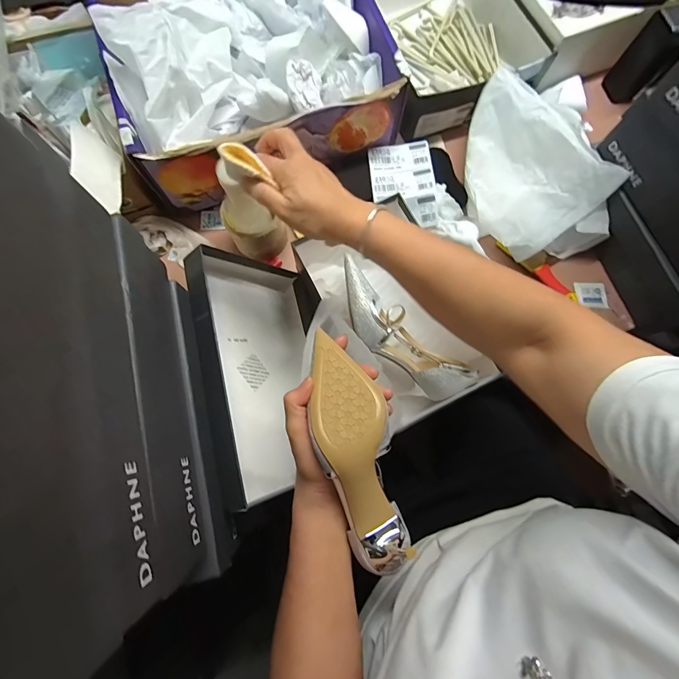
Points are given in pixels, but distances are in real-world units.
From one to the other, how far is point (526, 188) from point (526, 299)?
368 mm

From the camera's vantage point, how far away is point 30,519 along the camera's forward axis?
139 mm

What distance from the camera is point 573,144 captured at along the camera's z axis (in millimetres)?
522

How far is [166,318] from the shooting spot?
36.1 centimetres

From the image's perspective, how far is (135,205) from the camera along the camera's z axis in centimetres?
57.9

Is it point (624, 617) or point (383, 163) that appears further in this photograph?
point (383, 163)

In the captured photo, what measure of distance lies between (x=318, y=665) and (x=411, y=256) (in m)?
0.367

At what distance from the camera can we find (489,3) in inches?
25.91

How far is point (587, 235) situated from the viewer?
555mm

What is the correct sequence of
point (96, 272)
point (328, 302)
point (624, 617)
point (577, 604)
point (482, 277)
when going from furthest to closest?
point (328, 302), point (482, 277), point (96, 272), point (577, 604), point (624, 617)

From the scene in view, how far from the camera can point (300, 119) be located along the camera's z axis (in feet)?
1.631

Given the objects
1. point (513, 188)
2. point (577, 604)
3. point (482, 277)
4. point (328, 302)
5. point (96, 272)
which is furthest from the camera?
point (513, 188)

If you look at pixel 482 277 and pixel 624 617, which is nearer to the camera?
pixel 624 617

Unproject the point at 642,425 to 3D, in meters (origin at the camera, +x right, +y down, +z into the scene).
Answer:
(0.183, 0.052, 0.218)

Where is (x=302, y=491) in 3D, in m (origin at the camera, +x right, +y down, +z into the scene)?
(-0.035, 0.145, 0.343)

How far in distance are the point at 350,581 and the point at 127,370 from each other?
280 millimetres

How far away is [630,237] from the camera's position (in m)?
0.526

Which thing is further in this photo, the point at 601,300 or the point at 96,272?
the point at 601,300

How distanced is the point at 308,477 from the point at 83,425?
0.196 m

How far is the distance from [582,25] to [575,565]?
2.540 feet

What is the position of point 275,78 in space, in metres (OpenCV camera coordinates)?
(-0.094, -0.382, 0.527)

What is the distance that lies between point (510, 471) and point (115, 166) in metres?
0.734

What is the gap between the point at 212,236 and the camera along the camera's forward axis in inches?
23.93
